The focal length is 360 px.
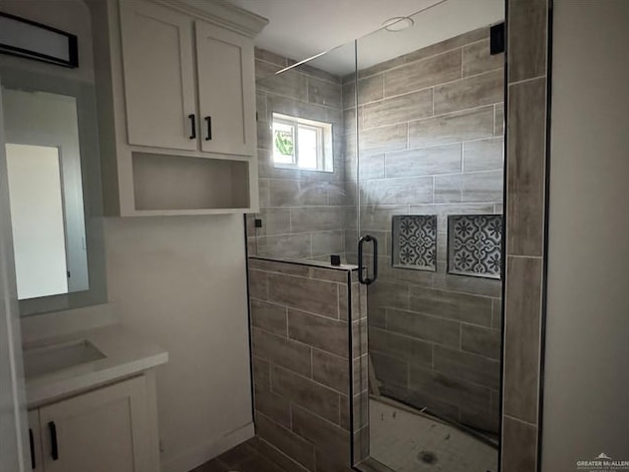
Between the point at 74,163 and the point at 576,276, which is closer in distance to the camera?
the point at 576,276

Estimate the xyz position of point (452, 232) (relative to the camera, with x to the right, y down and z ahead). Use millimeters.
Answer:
(851, -25, 2251)

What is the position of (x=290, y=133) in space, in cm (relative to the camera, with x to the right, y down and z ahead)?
(-16, -69, 244)

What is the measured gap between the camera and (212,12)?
5.76ft

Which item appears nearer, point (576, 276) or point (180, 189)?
point (576, 276)

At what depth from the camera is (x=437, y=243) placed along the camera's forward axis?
231 cm

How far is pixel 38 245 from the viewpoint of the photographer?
5.21 ft

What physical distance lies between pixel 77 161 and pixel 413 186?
1.85 m

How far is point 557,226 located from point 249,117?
152cm

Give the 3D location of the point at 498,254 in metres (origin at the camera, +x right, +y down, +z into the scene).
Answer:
(1.00, 0.10, 1.97)

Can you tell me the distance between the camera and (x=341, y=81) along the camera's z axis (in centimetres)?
241

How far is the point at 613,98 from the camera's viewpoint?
3.36 feet

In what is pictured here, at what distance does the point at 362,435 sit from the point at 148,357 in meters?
1.13

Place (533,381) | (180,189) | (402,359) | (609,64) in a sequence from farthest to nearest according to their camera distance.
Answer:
(402,359)
(180,189)
(533,381)
(609,64)

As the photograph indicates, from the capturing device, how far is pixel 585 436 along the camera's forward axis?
113 centimetres

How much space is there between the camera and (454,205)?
2201mm

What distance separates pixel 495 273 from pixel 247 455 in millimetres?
1809

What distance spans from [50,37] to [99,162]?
21.0 inches

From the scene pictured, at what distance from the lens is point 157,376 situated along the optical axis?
6.46 feet

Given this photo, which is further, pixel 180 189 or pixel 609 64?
pixel 180 189

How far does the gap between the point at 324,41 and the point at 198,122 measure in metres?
1.05

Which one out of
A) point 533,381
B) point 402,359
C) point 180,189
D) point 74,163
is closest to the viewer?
point 533,381

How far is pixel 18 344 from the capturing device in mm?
516
